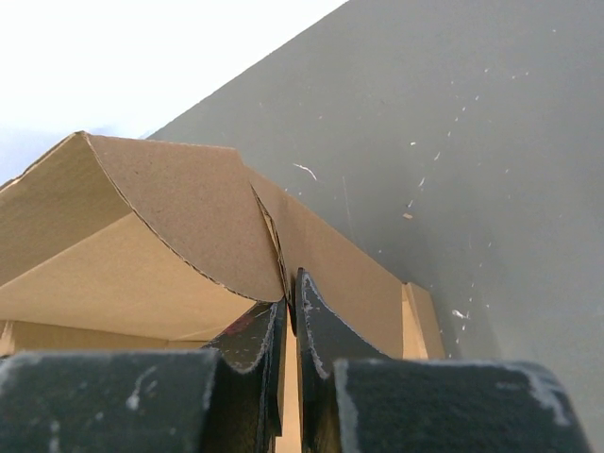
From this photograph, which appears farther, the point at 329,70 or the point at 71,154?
the point at 329,70

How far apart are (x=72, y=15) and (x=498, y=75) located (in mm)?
485

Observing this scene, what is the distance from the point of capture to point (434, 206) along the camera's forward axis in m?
0.330

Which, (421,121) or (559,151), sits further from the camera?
(421,121)

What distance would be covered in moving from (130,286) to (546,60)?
37.7 cm

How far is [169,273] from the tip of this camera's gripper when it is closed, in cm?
11.7

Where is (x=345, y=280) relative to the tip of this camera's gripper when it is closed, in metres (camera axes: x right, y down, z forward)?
(0.027, 0.008, 0.052)

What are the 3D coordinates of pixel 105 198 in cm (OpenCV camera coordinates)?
(-7.9, -1.2, 14.7)

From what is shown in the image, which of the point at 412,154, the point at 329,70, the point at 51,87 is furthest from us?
the point at 51,87

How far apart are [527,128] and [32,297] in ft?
1.306

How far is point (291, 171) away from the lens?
429 millimetres

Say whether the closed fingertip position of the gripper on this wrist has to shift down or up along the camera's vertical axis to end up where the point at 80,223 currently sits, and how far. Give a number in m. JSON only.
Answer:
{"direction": "up", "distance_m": 0.023}

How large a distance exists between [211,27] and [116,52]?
13.5 centimetres

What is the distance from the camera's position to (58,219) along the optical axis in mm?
157

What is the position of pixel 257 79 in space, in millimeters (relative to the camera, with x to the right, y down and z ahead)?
(-61, -205, 505)

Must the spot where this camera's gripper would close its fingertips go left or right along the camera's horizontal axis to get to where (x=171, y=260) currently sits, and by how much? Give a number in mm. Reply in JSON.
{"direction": "left", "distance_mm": 72}

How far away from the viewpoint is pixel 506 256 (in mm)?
289

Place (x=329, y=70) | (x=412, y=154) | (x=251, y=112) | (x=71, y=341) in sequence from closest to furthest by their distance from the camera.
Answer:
1. (x=71, y=341)
2. (x=412, y=154)
3. (x=329, y=70)
4. (x=251, y=112)

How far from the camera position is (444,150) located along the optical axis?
0.338 metres

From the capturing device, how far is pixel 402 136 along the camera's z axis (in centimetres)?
36.5

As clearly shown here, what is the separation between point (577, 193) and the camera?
0.899ft

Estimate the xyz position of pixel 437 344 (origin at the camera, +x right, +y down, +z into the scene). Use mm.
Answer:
(105, 90, 286)

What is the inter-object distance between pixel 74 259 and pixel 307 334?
174 millimetres

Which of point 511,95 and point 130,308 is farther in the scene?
point 511,95

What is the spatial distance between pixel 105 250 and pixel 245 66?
0.408 metres

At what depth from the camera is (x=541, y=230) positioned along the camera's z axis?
28.0 cm

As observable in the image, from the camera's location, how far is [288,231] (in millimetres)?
156
